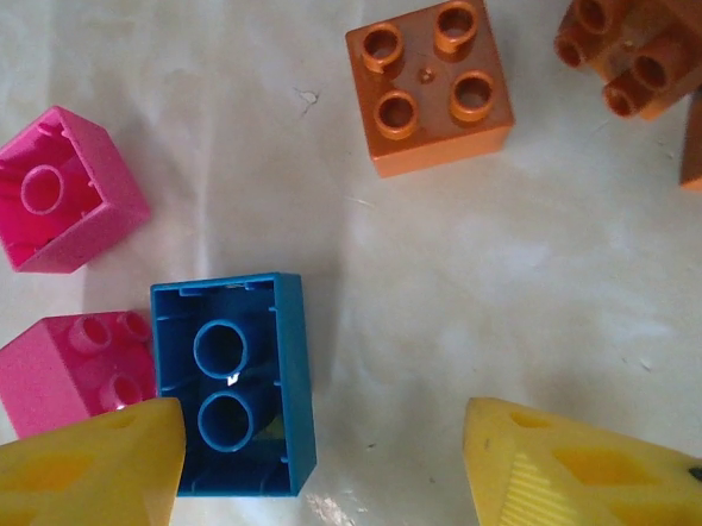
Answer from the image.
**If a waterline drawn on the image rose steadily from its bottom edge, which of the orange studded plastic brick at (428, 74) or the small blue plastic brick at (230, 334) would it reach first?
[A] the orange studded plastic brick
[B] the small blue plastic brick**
[B]

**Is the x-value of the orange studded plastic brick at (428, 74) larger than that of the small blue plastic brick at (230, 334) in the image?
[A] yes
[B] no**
[A]

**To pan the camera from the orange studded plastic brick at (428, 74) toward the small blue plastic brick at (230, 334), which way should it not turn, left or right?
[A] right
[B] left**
[A]

